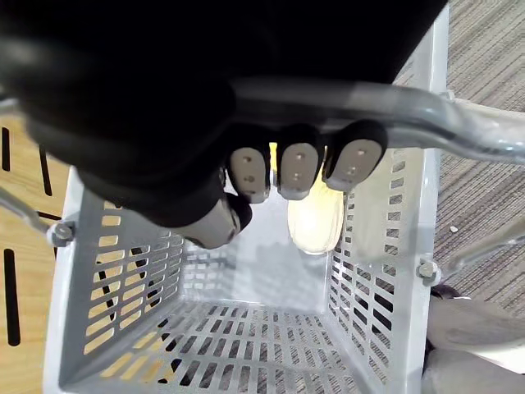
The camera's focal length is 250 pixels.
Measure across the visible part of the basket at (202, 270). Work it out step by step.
Actual size ~ 24.0 cm
Edge pixels: (55, 271), (416, 270)
Apparent size = sqrt((416 - 55)**2 + (271 - 270)**2) = 361 px
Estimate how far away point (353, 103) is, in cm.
6.4
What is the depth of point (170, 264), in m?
0.319
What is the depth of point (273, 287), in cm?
35.1
